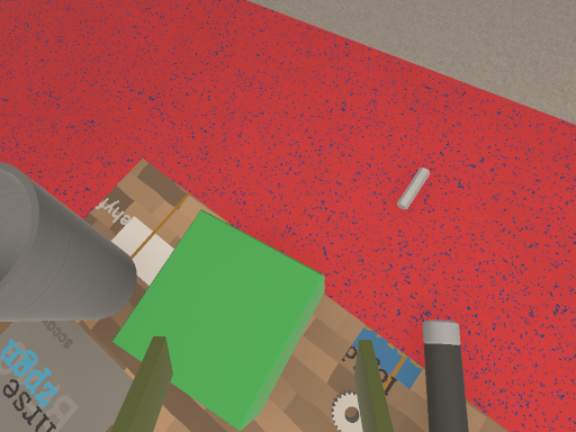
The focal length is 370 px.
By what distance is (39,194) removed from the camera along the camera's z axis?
0.494ft

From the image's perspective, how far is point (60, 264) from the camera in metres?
0.157

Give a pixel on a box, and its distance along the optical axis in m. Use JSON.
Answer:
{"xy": [225, 316], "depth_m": 0.170}

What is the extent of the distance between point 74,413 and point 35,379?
33 millimetres

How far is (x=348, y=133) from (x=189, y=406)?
0.198 meters

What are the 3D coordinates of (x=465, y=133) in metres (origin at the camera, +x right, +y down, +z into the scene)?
(0.120, -0.056, 0.249)

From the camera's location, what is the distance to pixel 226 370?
16.2 centimetres

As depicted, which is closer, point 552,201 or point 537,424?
point 537,424

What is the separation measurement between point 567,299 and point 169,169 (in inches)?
10.22

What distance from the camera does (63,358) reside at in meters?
0.222

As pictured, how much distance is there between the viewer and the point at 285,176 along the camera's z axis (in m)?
0.251

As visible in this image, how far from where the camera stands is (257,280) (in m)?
0.175

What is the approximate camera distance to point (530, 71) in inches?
47.66

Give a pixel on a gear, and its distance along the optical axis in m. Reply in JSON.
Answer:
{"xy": [340, 410], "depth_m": 0.182}

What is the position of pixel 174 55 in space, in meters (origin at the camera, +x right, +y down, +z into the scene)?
(-0.092, -0.130, 0.299)

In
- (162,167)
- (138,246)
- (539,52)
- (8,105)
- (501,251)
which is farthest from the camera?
(539,52)

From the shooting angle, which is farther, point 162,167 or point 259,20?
point 259,20

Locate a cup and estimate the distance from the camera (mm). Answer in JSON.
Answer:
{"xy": [55, 259], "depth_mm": 153}

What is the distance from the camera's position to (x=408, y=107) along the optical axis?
260mm

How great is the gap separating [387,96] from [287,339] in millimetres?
188
